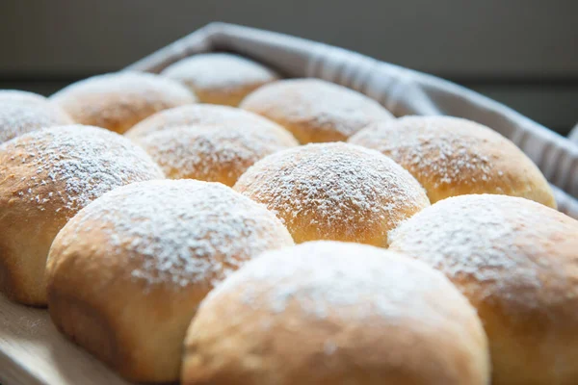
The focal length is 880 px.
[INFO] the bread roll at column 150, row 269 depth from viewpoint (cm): 28.8
